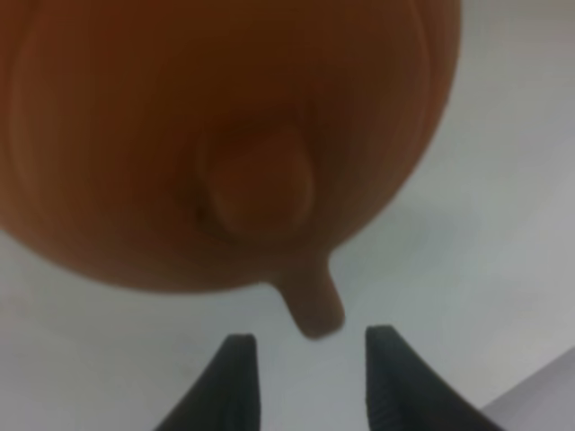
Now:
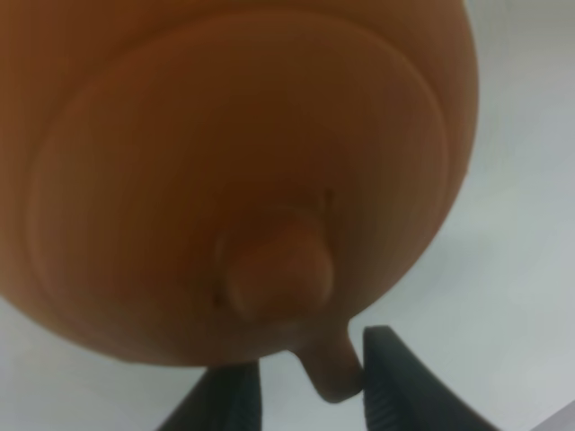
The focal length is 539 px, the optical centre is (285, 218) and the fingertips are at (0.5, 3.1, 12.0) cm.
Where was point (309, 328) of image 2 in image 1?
[286, 253]
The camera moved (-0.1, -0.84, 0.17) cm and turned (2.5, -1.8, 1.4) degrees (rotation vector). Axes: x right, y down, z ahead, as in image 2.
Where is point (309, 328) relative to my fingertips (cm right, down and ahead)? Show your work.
Same point in image 1: (286, 253)
Lens distortion: small
With the camera's turn undone = (286, 253) rotated by (-2.5, 1.8, -1.4) degrees = (304, 276)
Shift in y = 276 - 328 = -52 px
Pixels from centre = 276 - 218 = 58 px
Depth = (focal length * move down - pixels from centre * move ahead) / shift = (539 * (-0.84) - 58 * 0.17) / (-52) = (-452.76 - 9.86) / (-52) = -462.62 / (-52) = 8.9 cm
Right of the camera = (x - centre x) * depth / focal length = (309 - 285) * 8.9 / 539 = 0.4 cm
Down from the camera = (y - centre y) * depth / focal length = (328 - 218) * 8.9 / 539 = 1.8 cm
From the fingertips = (right, down, depth) - fingertips = (0.4, 1.8, 8.9) - (0.5, 3.1, 12.0) = (-0.1, -1.3, -3.1) cm
Would the fingertips close on that exact spot? no
